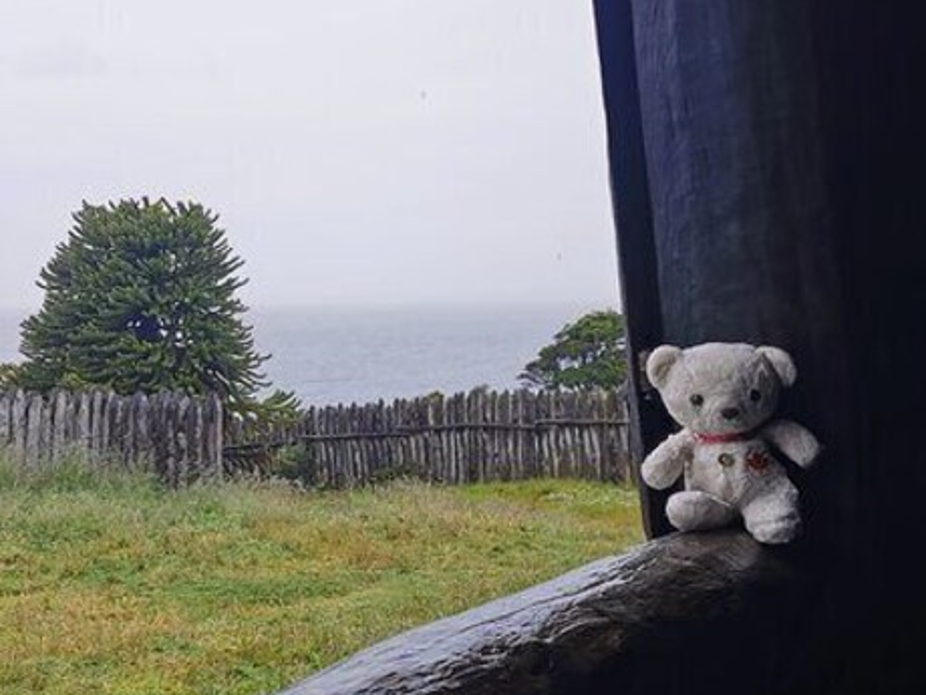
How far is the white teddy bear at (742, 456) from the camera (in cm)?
76.6
